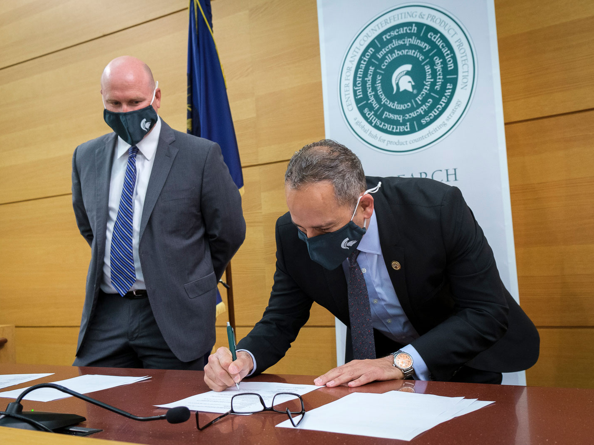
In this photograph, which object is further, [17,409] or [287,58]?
[287,58]

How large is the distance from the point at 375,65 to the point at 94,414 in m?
1.86

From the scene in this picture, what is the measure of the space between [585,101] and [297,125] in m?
1.40

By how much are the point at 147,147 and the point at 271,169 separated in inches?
42.5

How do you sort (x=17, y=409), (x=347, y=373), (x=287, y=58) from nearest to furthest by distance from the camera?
(x=17, y=409)
(x=347, y=373)
(x=287, y=58)

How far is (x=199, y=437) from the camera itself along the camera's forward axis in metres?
0.83

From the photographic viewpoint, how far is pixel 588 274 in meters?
2.19

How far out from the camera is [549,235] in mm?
2279

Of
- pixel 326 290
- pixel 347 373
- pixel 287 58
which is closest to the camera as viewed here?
pixel 347 373

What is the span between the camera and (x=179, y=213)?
6.22 feet

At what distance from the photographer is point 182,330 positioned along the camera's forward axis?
70.9 inches

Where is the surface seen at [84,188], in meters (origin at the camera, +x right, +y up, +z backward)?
(-0.84, 0.13, -2.03)

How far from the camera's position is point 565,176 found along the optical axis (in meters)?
2.24

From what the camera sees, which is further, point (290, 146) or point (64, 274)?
point (64, 274)

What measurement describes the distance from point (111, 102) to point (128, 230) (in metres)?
0.50

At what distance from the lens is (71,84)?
367 cm

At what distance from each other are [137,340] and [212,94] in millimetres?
1386

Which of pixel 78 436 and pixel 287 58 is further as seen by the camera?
pixel 287 58

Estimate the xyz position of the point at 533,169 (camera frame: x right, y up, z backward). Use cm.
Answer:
(105, 23, -230)

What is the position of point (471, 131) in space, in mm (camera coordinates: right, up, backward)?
(703, 369, -2098)

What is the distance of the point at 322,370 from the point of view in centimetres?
289

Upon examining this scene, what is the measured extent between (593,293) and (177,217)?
68.3 inches

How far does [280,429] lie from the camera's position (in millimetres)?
845
